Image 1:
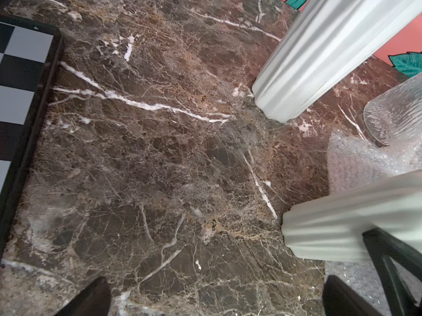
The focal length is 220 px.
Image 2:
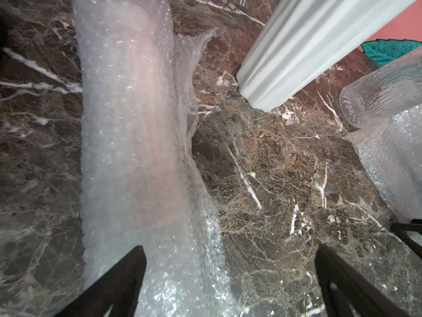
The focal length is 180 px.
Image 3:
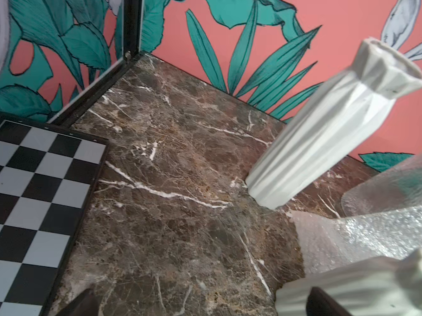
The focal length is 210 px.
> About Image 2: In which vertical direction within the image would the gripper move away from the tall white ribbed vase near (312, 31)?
Down
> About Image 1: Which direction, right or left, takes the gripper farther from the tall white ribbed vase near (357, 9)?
Left
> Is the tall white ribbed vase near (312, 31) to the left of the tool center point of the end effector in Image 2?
No
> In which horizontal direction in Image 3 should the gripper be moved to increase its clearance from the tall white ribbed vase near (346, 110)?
Left
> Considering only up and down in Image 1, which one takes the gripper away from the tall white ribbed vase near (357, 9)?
Down
